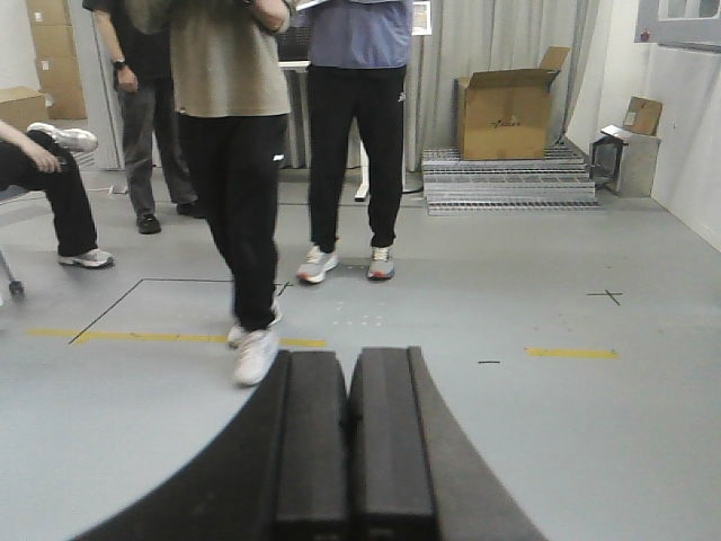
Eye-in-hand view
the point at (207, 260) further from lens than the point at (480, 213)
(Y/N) N
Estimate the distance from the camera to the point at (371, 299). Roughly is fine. 2.2 m
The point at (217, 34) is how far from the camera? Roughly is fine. 1.5 m
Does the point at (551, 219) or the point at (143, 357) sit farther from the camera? the point at (551, 219)
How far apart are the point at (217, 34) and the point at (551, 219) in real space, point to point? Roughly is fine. 2.1 m
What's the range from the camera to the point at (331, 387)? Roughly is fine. 0.1 m
